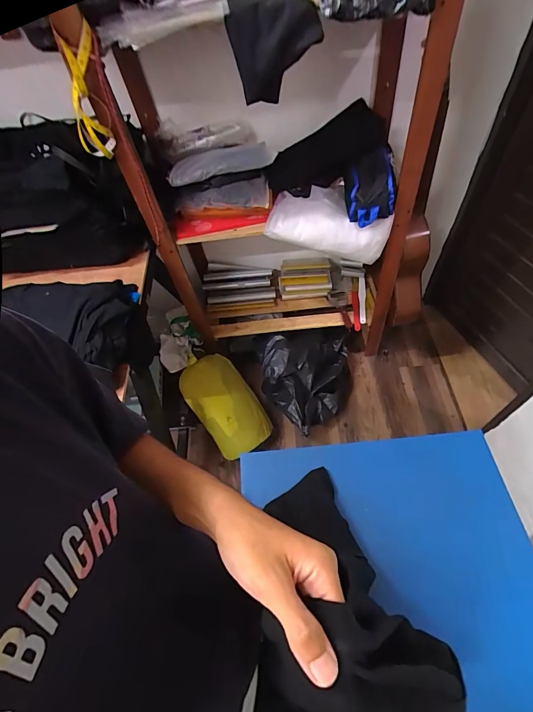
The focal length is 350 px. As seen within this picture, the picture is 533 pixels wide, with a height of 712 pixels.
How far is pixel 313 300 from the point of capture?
5.318 feet

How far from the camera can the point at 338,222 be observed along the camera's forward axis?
1.10m

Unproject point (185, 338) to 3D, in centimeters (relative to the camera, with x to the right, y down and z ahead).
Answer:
(-35.0, -7.5, 152.3)

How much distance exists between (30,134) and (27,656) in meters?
1.37

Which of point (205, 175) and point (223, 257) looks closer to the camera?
point (205, 175)

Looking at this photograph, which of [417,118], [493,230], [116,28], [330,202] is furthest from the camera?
[493,230]

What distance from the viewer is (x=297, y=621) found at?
20.8 centimetres

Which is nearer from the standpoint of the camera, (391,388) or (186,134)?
(186,134)

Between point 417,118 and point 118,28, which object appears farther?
point 417,118

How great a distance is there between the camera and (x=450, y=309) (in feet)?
6.23

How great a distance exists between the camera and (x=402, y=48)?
3.306ft

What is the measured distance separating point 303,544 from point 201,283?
1.49 m

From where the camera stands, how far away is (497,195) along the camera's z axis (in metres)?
1.35

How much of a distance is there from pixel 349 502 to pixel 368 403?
3.278 feet

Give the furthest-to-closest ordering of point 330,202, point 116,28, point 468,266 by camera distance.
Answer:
point 468,266 > point 330,202 > point 116,28

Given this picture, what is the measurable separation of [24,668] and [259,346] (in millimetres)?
1689

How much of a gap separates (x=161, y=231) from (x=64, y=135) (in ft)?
1.42

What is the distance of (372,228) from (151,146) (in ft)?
2.48

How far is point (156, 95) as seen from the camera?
1.02 m

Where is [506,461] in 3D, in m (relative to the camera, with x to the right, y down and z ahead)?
(0.819, 0.359, 1.207)

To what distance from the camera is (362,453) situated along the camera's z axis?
0.69 metres

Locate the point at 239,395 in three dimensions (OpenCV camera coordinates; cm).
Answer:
(-10.8, 16.0, 144.4)

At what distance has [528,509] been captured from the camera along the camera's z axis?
1125 millimetres
